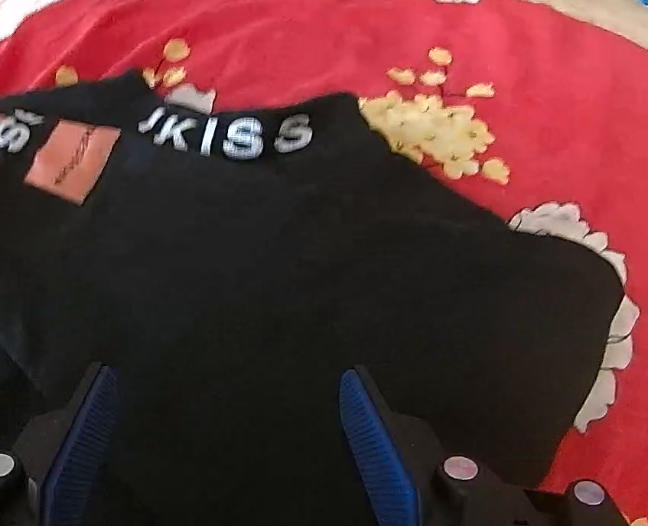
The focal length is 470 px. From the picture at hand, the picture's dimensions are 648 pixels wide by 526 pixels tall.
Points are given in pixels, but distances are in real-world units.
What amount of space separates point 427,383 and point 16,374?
0.479 ft

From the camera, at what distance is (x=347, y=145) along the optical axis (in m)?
0.21

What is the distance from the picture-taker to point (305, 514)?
124mm

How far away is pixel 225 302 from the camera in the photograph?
16.6cm

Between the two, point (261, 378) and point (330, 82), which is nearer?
point (261, 378)

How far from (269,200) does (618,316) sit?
165 millimetres

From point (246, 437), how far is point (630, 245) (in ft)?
0.65

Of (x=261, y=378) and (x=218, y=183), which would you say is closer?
(x=261, y=378)

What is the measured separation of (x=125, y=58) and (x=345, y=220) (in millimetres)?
212

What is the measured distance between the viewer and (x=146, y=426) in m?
0.14

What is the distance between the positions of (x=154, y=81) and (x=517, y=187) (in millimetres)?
229

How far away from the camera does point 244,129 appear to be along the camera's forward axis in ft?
0.70

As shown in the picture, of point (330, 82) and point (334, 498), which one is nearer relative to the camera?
point (334, 498)

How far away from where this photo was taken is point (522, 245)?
0.591 ft

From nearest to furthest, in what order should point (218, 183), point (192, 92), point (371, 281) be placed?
point (371, 281) < point (218, 183) < point (192, 92)

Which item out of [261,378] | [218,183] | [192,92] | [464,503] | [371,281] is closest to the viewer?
[464,503]

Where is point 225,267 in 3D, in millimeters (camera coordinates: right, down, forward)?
(-37, 2, 176)

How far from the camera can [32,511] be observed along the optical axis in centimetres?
5.8

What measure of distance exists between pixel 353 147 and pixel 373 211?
3.8cm

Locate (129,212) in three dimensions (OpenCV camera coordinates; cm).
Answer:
(-8.4, -2.3, 19.2)

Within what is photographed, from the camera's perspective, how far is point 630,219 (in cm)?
20.8

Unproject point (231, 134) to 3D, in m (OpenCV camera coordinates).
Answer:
(-0.043, -0.062, 0.215)

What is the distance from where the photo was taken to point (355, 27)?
1.005ft
